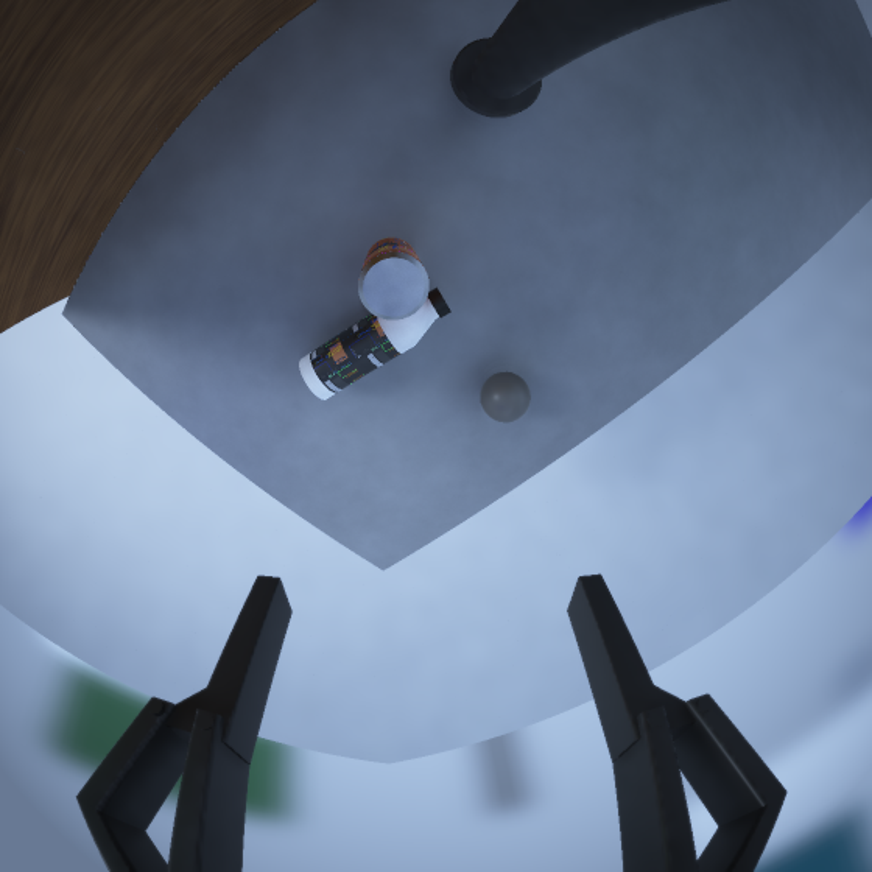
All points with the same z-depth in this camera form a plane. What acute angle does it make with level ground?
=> 34°
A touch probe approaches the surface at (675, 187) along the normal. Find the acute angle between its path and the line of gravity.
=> 0°
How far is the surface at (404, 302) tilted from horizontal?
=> 1°
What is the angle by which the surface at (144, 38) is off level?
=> 90°
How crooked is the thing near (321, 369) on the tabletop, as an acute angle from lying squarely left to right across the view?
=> 29°
